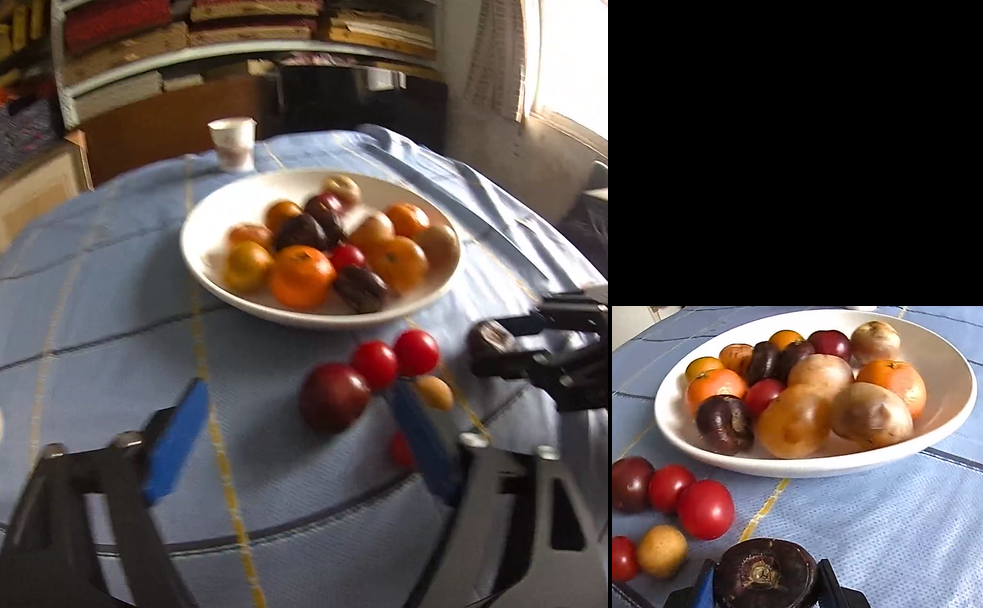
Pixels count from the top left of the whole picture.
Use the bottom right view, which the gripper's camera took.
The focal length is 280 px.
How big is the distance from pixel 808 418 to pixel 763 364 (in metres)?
0.081

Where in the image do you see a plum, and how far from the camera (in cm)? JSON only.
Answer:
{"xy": [628, 484], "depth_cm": 15.0}

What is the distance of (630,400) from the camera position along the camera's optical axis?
0.302 m

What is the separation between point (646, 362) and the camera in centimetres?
39.2

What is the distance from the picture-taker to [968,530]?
13.1 cm

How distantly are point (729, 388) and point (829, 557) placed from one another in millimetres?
129

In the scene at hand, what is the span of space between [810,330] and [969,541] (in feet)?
0.872

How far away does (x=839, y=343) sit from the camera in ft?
0.711

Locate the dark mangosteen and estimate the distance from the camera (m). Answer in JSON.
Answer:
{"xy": [766, 584], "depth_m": 0.099}

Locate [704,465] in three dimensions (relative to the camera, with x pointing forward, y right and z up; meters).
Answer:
(0.193, -0.065, -0.005)

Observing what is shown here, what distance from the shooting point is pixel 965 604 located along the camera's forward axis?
0.340 ft

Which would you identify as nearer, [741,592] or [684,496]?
[741,592]

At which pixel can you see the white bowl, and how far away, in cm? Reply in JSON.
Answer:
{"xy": [957, 418], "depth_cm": 13.9}

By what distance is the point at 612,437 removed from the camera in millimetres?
250

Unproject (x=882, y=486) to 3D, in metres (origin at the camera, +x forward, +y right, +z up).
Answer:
(0.160, 0.050, -0.016)

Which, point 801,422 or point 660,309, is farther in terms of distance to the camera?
point 660,309

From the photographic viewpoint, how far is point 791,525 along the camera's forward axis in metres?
0.150

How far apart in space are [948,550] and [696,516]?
5.18 inches

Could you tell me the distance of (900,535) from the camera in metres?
0.136

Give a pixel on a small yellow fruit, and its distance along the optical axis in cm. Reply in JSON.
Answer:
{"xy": [662, 551], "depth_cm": 12.4}

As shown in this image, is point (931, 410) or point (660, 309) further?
point (660, 309)
